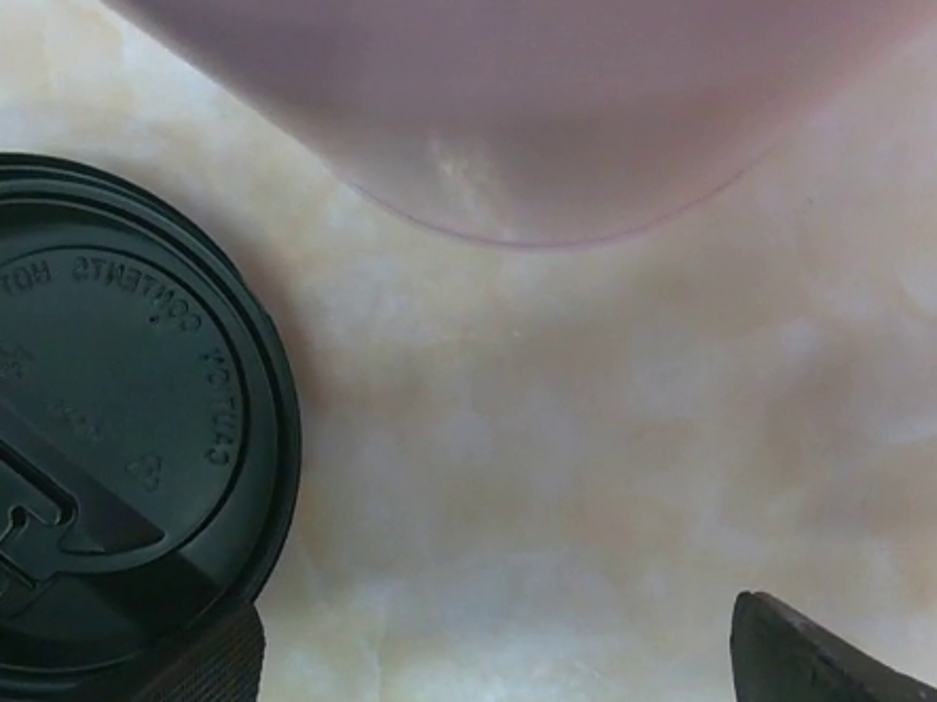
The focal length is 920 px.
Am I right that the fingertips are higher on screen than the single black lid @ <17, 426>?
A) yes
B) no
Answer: B
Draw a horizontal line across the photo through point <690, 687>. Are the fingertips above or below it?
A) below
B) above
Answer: B
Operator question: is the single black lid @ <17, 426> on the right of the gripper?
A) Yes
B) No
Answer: B
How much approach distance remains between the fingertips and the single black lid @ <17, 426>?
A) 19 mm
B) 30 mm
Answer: B
